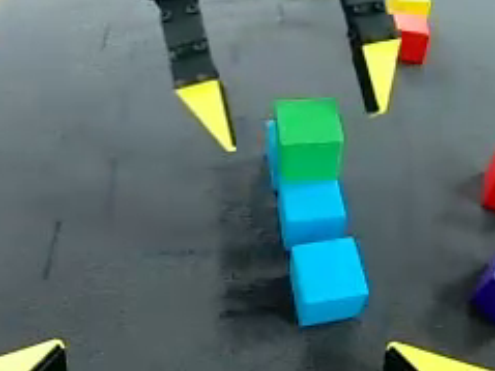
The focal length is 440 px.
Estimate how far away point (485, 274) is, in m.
0.203
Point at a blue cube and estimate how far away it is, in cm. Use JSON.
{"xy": [330, 282], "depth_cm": 18.9}
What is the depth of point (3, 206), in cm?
26.9
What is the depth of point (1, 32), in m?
0.417
